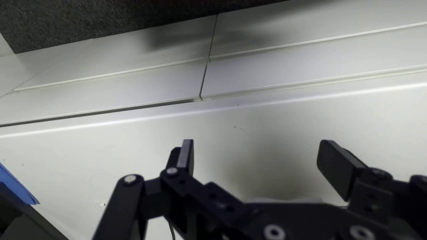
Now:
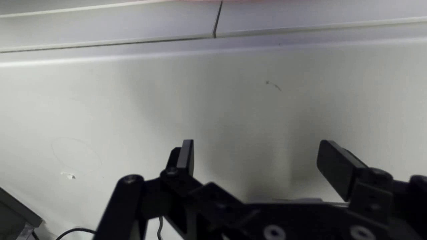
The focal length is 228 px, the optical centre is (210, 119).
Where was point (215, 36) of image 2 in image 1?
[200, 98]
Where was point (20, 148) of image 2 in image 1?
[67, 184]
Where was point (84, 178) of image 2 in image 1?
hidden
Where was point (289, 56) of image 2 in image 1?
[244, 111]
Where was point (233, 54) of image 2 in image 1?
[210, 112]
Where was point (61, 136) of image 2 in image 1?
[98, 172]
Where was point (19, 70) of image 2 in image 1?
[75, 131]
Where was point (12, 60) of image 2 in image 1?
[70, 125]
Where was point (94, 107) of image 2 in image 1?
[123, 151]
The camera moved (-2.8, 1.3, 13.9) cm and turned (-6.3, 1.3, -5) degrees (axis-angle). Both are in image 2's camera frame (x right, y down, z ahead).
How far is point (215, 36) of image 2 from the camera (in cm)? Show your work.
In image 1: (200, 98)
Lens distortion: small
With the camera's turn undone = (200, 98) rotated by (6.3, -1.3, 5) degrees = (198, 71)
Disparity in y = 71 − 36 = 35 px
Pixels from centre = 71 − 119 = -48 px
Depth = (focal length × move down − pixels from centre × move ahead) / disparity = (228 × 1.3 − (-48) × 13.9) / 35 = (296.4 − (-667.2)) / 35 = 963.6 / 35 = 27.5 cm
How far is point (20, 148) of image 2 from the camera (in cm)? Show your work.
In image 1: (67, 184)
Lens distortion: small
With the camera's turn undone = (67, 184) rotated by (6.3, -1.3, 5) degrees = (59, 146)
Disparity in x = 59 − 20 = 39 px
Pixels from centre = 59 − 210 = -151 px
Depth = (focal length × move right − pixels from centre × move ahead) / disparity = (228 × (-2.8) − (-151) × 13.9) / 39 = (-638.4 − (-2098.9)) / 39 = 1460.5 / 39 = 37.4 cm
